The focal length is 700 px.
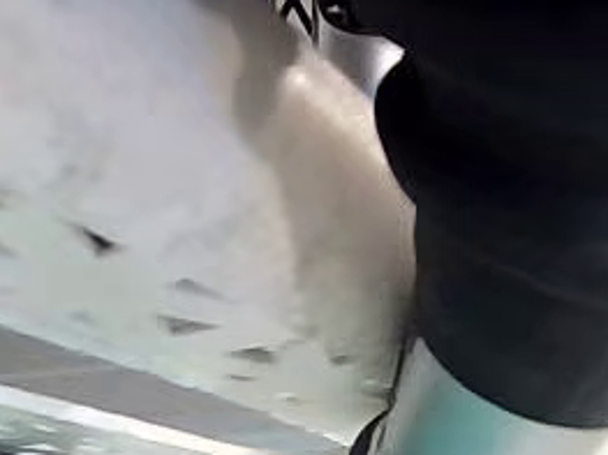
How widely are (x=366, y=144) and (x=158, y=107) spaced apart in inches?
1.24

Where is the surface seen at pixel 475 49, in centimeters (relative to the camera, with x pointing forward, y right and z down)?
(6.3, 1.6, -1.6)

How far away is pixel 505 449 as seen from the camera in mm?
99

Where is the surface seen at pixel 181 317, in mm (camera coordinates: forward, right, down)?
(105, -18, 14)

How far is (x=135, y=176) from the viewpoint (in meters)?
0.09

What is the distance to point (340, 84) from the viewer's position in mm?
101

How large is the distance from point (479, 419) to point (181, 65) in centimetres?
6.2

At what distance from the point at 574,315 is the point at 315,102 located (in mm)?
44

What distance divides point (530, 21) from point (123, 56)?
4.2 cm

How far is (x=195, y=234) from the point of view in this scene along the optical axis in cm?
9.5

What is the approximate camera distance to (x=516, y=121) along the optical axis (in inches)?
2.61

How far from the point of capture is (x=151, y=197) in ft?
0.29

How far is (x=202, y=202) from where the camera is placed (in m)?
0.09

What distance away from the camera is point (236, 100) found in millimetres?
88

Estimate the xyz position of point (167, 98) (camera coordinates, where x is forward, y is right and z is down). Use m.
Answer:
(0.082, -0.015, -0.015)

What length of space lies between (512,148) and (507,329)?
27mm

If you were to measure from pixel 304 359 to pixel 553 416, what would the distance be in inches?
1.46

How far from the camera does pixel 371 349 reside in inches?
4.22
